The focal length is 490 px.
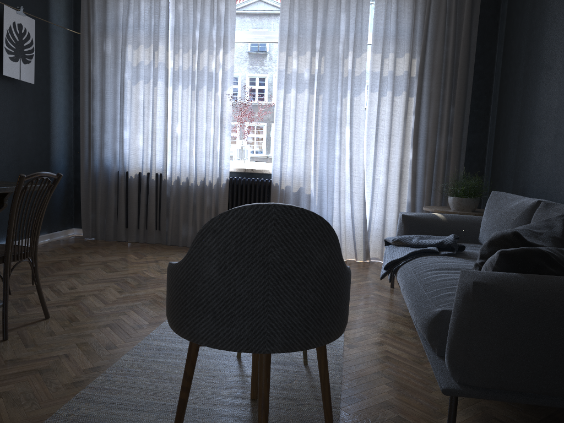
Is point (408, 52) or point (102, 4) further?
point (102, 4)

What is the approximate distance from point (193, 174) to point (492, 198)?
2.85m

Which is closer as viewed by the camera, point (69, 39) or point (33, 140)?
point (33, 140)

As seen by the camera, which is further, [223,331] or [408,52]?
[408,52]

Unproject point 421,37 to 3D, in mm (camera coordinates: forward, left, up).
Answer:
(4523, -1293, 1682)

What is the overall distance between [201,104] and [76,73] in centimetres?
150

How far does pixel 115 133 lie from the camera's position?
16.6 feet

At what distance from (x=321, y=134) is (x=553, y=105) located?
2.05 m

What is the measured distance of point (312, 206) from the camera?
483 cm

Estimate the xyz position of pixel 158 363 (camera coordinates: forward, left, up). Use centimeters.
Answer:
(219, 55, -65)

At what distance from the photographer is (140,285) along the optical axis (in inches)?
138

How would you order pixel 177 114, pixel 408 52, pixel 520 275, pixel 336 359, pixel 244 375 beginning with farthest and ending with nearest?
pixel 177 114
pixel 408 52
pixel 336 359
pixel 244 375
pixel 520 275

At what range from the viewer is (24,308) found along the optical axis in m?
2.86

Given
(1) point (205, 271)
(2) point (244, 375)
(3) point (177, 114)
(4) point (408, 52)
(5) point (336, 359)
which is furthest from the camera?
(3) point (177, 114)

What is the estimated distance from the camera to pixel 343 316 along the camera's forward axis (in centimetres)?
162

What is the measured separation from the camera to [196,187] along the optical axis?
4.94m

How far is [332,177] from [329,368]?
2.73 meters

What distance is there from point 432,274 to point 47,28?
4361mm

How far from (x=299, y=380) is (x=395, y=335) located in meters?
0.84

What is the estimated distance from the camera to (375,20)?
4.57 meters

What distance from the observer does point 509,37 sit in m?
4.24

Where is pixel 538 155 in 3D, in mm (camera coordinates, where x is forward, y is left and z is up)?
(3405, -1787, 444)

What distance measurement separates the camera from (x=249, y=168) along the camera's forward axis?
501cm
